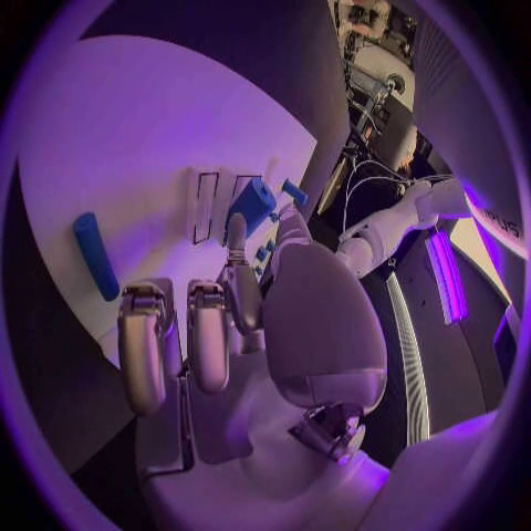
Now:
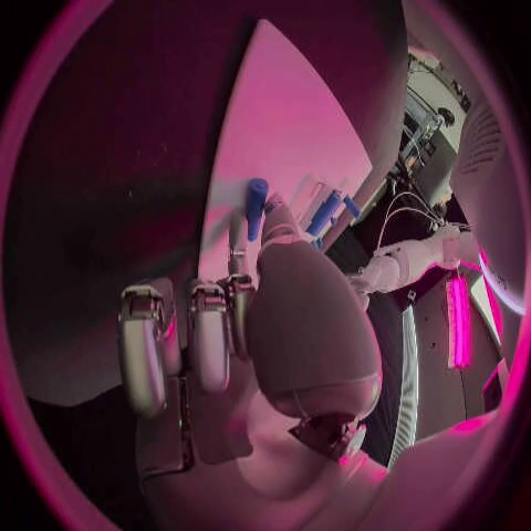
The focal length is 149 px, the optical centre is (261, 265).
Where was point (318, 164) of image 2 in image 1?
[198, 150]
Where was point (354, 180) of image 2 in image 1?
[293, 160]
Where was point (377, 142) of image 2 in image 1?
[312, 105]
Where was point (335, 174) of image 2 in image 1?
[249, 156]
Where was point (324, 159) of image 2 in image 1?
[209, 140]
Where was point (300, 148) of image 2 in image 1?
[143, 142]
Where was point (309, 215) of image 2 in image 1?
[216, 224]
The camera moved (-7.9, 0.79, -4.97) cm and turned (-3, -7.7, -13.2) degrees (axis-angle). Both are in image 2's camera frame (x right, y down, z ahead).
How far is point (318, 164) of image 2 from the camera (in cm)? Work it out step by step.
Same point in image 1: (198, 150)
Lens distortion: too large to triangulate
Estimated depth: about 14.4 cm
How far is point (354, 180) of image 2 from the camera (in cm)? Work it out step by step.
Same point in image 1: (293, 160)
Lens distortion: too large to triangulate
Estimated depth: about 25.6 cm
